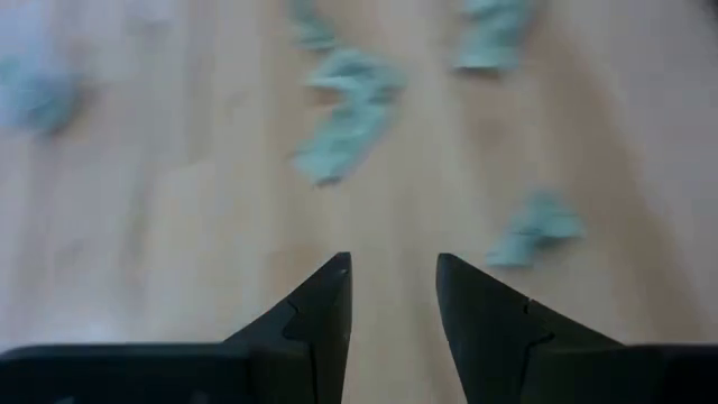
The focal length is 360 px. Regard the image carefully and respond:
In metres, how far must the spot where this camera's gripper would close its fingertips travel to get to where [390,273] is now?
0.09

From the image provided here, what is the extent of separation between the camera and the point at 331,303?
7.2 cm

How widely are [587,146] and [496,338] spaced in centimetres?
16.0

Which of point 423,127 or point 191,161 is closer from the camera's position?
point 423,127

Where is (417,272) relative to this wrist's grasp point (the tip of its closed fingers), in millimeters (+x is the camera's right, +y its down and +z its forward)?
(20, 17, 86)

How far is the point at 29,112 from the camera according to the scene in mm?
300

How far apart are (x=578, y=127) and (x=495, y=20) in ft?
0.27

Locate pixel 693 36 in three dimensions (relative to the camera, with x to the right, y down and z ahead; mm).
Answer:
(172, -88, 186)

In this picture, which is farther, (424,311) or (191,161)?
(191,161)

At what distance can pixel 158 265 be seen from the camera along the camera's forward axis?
24.9 cm

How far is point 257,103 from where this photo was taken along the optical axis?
0.26 meters

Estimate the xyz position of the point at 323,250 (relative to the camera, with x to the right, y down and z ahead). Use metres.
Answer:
(-0.023, 0.027, 0.216)

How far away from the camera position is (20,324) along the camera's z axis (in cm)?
27.2

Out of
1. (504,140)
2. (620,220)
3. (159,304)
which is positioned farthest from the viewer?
(159,304)

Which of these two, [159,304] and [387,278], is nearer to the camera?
[387,278]

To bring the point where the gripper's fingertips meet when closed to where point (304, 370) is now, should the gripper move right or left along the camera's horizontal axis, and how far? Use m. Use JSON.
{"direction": "left", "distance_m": 0.019}

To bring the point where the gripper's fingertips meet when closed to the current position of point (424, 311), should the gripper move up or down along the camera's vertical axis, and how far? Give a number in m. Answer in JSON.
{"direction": "down", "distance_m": 0.036}

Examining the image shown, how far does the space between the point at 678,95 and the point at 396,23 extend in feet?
0.54

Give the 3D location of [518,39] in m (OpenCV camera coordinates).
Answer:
(0.092, -0.098, 0.213)

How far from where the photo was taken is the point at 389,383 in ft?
0.60

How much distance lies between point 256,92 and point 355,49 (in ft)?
0.26

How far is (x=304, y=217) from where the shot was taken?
0.23 meters

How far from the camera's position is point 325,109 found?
243mm

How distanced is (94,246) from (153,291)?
7.2cm

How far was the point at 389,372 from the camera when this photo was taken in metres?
0.19

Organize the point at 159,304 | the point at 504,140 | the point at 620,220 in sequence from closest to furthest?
the point at 620,220 < the point at 504,140 < the point at 159,304

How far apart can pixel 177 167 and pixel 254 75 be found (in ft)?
0.29
